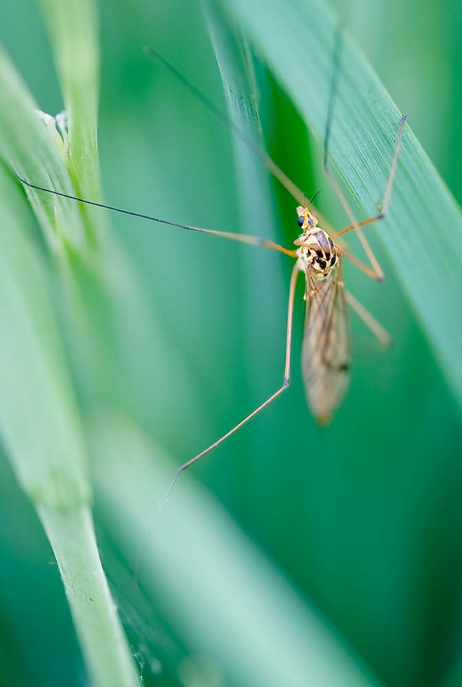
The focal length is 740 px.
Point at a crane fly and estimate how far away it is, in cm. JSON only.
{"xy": [315, 271], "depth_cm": 6.0}
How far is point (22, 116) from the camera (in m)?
0.040
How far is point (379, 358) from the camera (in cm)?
6.4
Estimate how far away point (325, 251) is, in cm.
6.0
